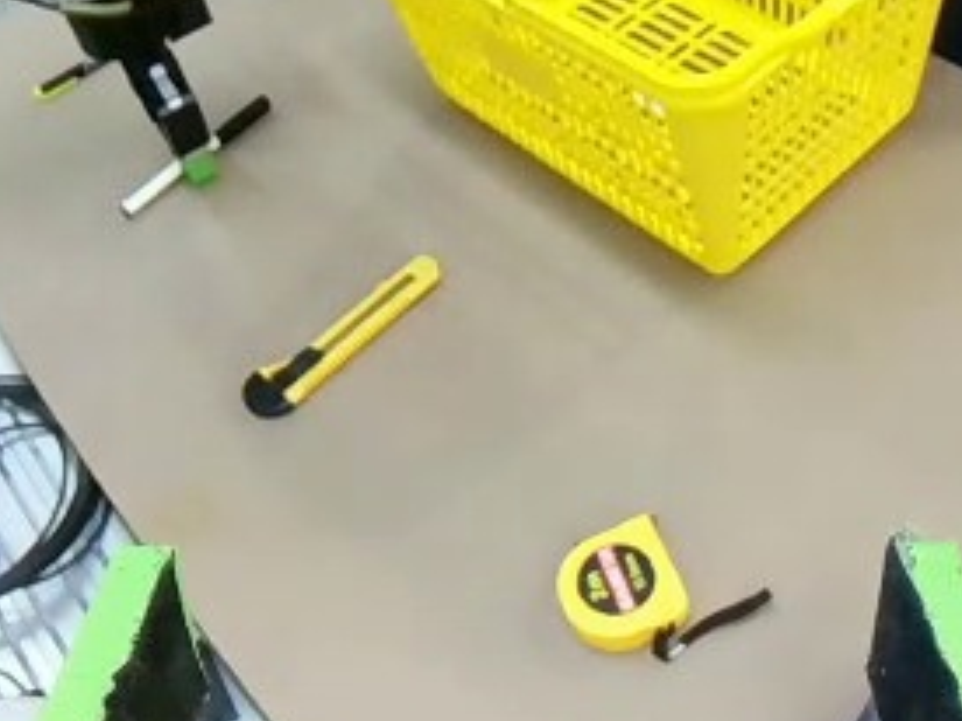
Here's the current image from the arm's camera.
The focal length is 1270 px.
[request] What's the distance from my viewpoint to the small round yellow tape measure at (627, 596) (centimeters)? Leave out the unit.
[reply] 59.6
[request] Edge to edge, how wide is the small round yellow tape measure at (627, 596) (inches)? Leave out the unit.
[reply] 2.3
